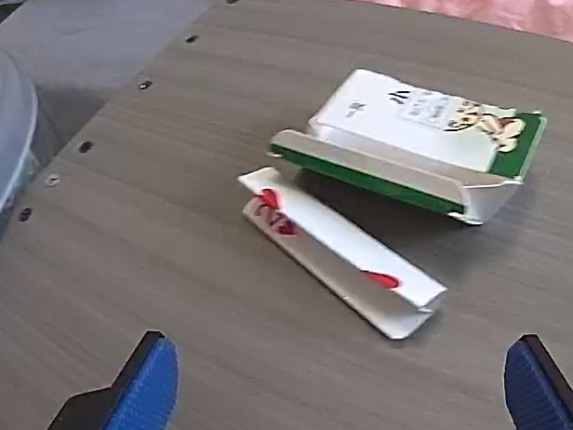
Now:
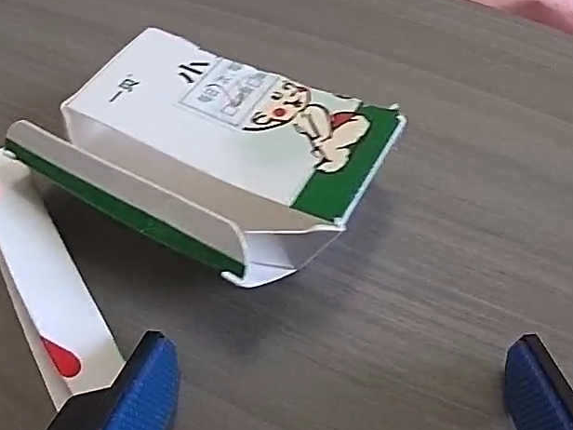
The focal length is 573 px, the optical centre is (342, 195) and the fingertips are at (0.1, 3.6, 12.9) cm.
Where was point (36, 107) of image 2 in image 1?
[267, 129]
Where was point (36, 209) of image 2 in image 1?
[307, 196]
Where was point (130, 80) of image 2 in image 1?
[357, 103]
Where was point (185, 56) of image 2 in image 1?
[391, 87]
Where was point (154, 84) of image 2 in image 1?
[376, 105]
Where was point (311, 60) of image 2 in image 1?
[467, 88]
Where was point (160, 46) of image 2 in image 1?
[371, 81]
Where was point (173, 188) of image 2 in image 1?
[414, 166]
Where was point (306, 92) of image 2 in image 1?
[479, 106]
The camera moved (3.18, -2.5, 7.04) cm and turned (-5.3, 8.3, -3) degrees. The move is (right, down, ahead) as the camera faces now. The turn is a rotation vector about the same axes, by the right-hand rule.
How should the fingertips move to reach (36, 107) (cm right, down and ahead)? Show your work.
Same point in image 1: (267, 129)
Lens distortion: too large to triangulate
Estimated depth ≈ 16.8 cm
Right of the camera ≈ -10.1 cm
Down from the camera ≈ -2.9 cm
From the fingertips = (right, down, depth) − fingertips = (-10.1, -2.9, 16.8) − (0.1, 3.6, 12.9) = (-10.2, -6.5, 3.9) cm
Would closing now pinch that exact spot? no
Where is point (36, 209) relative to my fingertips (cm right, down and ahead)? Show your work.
Same point in image 1: (307, 196)
Lens distortion: too large to triangulate
Estimated depth ≈ 13.7 cm
Right of the camera ≈ -8.1 cm
Down from the camera ≈ 0.4 cm
From the fingertips = (right, down, depth) − fingertips = (-8.1, 0.4, 13.7) − (0.1, 3.6, 12.9) = (-8.2, -3.2, 0.8) cm
Would closing now pinch that exact spot? no
